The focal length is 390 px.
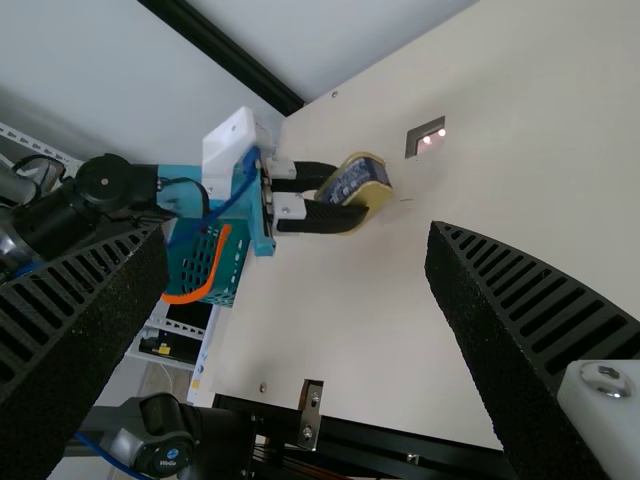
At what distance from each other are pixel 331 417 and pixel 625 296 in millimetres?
333

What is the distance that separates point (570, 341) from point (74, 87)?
49.38 inches

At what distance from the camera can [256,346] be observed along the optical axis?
2.109ft

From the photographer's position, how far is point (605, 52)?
16.20 inches

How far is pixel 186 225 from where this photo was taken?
974mm

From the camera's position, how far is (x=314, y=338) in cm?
55.4

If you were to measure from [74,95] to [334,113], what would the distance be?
2.529ft

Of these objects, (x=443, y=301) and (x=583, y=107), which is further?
(x=583, y=107)

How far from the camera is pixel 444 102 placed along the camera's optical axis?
555 millimetres

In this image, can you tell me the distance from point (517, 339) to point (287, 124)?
34.00 inches

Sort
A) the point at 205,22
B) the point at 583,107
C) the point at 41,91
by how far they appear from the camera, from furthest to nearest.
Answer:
1. the point at 41,91
2. the point at 205,22
3. the point at 583,107

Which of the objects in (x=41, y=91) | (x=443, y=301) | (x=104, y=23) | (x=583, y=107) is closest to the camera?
(x=443, y=301)

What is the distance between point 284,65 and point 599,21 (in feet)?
1.871

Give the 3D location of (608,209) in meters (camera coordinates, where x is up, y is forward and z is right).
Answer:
(0.027, 0.351, 0.260)

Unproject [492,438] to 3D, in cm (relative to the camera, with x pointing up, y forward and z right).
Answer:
(-17.6, 34.4, 15.2)

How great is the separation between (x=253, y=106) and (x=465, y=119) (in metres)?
0.602

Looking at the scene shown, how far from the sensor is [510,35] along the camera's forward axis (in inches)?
20.28

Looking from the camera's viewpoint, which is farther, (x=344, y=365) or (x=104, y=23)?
(x=104, y=23)

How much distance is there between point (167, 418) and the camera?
46.6cm

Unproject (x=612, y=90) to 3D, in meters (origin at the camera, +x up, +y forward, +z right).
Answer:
(0.150, 0.390, 0.293)

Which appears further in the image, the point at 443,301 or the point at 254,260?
the point at 254,260

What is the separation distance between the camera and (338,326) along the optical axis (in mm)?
529

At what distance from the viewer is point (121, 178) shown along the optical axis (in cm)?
36.8
